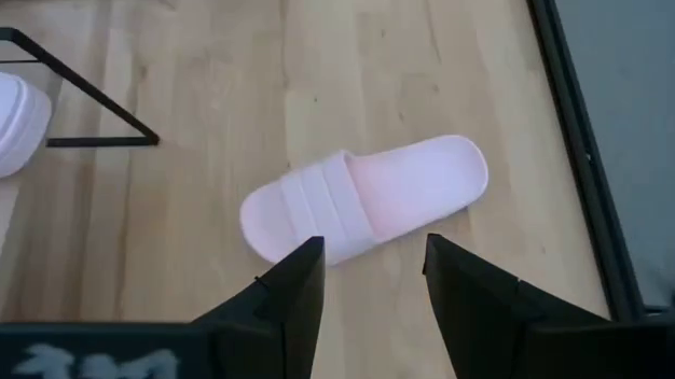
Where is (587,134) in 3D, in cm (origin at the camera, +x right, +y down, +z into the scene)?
(25.7, -5.7, 35.4)

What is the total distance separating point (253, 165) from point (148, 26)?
0.258m

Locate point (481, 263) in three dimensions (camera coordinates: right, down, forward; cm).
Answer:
(3.5, 1.8, 8.3)

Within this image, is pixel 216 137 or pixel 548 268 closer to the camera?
pixel 548 268

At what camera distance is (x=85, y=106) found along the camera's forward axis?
1.456 ft

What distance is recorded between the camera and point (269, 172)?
395mm

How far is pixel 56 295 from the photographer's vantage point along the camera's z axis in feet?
1.260

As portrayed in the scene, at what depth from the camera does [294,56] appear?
43.0 centimetres

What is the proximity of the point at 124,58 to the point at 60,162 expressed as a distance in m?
0.154

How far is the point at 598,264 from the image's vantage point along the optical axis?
332 millimetres

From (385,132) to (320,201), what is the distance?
0.124 meters

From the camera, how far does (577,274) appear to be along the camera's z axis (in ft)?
1.090

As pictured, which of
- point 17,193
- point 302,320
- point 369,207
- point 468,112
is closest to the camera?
point 302,320

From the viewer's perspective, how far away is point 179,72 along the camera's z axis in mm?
442

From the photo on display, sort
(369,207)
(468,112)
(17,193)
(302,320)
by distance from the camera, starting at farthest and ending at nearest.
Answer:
(468,112) → (369,207) → (17,193) → (302,320)

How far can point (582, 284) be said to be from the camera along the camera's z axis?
0.330 metres

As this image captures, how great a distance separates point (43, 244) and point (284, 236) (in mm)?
296

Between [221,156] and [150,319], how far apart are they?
0.191 metres

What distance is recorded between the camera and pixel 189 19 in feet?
1.519

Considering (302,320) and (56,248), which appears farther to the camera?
(56,248)

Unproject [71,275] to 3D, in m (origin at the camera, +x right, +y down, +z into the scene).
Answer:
(-0.298, 0.096, 0.388)

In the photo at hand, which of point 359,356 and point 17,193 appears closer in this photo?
point 17,193

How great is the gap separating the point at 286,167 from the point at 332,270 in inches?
4.96
